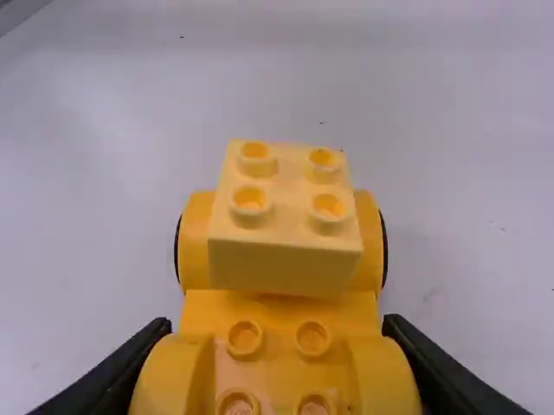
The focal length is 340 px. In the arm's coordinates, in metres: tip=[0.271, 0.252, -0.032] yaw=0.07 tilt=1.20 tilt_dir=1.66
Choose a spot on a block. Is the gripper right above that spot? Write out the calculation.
Block: pixel (283, 229)
Spot straight below the gripper: (280, 335)
Gap right in the image ≈ 0.002 m
Gap up in the image ≈ 0.007 m
Image right, in the arm's axes = (cos(yaw), sin(yaw)) = (cos(0.07), sin(0.07)) = (0.998, 0.070)
Image up, in the arm's axes = (-sin(yaw), cos(yaw)) = (-0.070, 0.998)
Move = gap right × image right + gap up × image up = 0.002 × (0.998, 0.070) + 0.007 × (-0.070, 0.998) = (0.002, 0.007) m
Goal = tip + move = (0.271, 0.252) + (0.002, 0.007) = (0.273, 0.259) m
Distance to move = √(0.002² + 0.007²) = 0.007 m
Lined up (within 0.02 m)? 0.007 < 0.02, so yes
